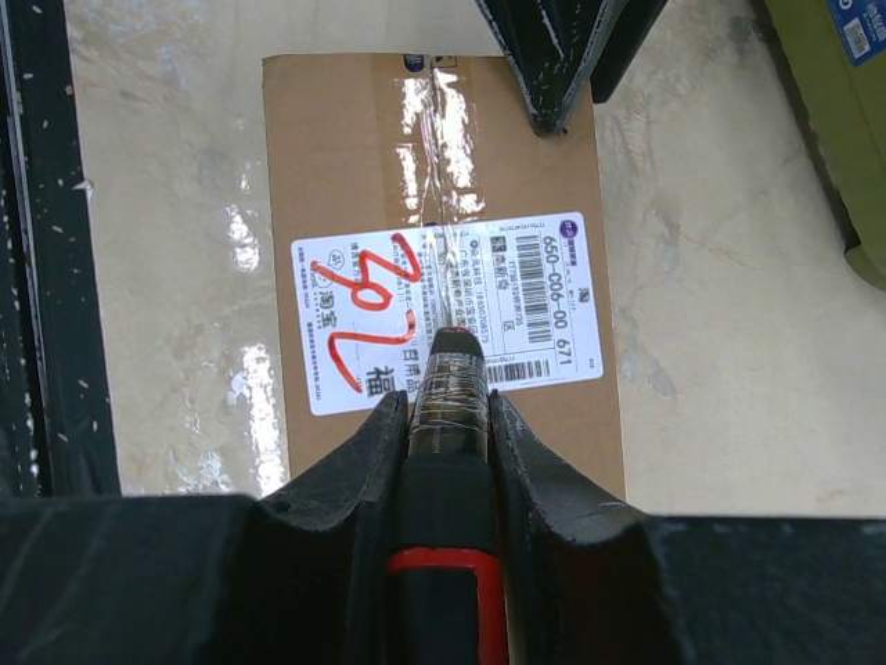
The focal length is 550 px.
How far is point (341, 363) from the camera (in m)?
0.232
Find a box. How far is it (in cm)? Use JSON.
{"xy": [385, 144], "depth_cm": 23.6}
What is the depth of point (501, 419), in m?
0.123
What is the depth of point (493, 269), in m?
0.240
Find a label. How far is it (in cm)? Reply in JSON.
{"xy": [508, 280], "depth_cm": 24.0}
